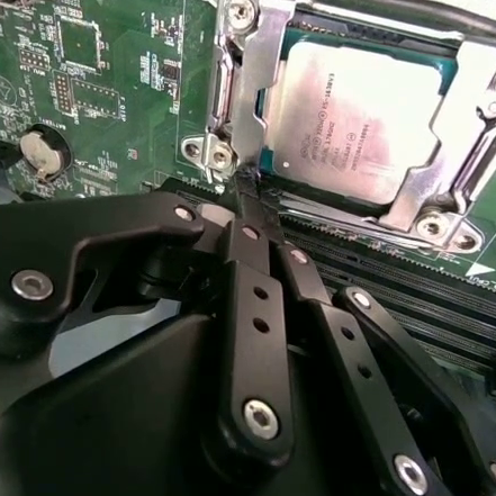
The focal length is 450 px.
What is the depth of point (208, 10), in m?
0.127
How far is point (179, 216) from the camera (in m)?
0.108
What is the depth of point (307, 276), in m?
0.115
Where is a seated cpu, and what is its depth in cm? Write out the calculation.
Pixel: (354, 115)
Edges: (266, 96), (434, 137)
Size in pixels = sqrt((434 - 266)**2 + (137 - 96)**2) = 173 px
Actual size ~ 4.6 cm
Depth = focal length * actual size / size in pixels = 450 * 4.6 / 173 = 12.0 cm
